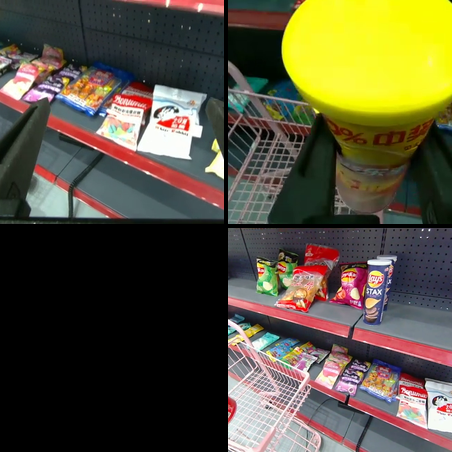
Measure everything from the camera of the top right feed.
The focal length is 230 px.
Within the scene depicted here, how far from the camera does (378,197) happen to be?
0.410 ft

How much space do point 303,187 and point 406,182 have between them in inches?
42.79

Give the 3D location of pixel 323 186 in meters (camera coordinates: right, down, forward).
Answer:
(-0.006, 0.025, 0.076)

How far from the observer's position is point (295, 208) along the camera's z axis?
0.07 metres

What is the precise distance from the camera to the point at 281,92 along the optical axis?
98.0 cm

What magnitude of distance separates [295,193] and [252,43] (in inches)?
41.67

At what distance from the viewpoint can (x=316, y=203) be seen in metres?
0.07

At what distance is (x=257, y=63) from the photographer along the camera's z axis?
107.9 cm

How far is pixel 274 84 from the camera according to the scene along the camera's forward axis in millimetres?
1075

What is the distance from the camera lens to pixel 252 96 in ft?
2.18

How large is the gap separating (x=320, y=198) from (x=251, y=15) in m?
0.63

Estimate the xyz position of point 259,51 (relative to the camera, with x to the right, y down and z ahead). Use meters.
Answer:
(-0.354, -0.269, 1.033)

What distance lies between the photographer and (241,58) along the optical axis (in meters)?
1.08

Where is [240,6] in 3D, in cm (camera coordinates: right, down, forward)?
(-27.0, -28.7, 63.9)

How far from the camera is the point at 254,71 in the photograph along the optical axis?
3.668ft
